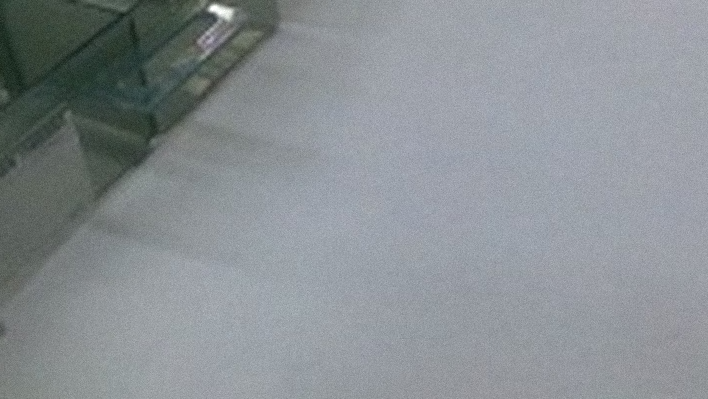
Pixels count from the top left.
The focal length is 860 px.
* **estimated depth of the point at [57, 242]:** 7.7 inches
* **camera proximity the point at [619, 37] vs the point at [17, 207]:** the point at [17, 207]
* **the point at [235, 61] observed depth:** 9.6 inches
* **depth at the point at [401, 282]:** 7.3 inches
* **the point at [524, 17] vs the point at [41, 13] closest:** the point at [41, 13]
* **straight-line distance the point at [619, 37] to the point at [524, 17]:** 1.1 inches
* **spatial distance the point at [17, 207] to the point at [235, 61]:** 3.3 inches
